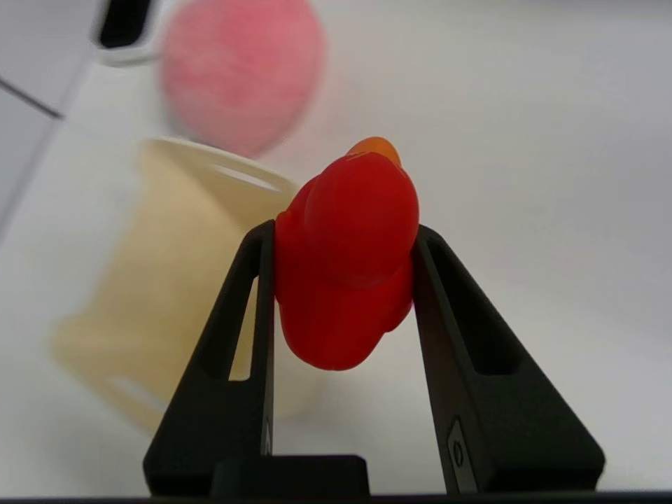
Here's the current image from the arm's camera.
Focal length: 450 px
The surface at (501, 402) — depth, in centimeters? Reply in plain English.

From where the picture was taken, the surface at (501, 402) is about 7 cm away.

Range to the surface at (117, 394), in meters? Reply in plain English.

Along the camera's viewing axis, the surface at (117, 394) is 0.20 m out.

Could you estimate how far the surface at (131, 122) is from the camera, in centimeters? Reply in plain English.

The range from the camera to the surface at (131, 122) is 40 cm.

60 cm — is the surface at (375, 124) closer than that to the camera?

Yes

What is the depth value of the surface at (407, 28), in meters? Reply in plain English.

From where the picture was taken, the surface at (407, 28) is about 0.33 m away.

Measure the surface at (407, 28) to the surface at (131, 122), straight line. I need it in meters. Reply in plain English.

The actual distance between the surface at (407, 28) and the surface at (131, 122) is close to 0.25 m.

